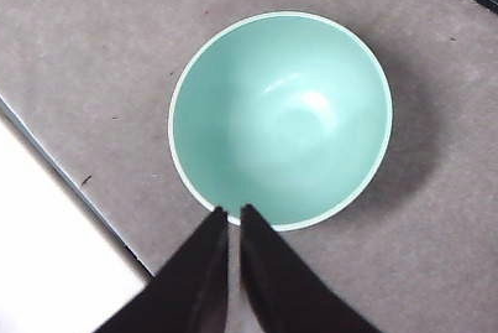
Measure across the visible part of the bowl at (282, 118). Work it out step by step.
Actual size ≈ 11.7 cm
Opposite edges: (175, 85), (386, 150)
Apparent size = √((386 - 175)² + (150 - 85)²) = 221 px
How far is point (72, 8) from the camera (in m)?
0.424
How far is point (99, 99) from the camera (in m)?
0.390
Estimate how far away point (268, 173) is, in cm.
32.8
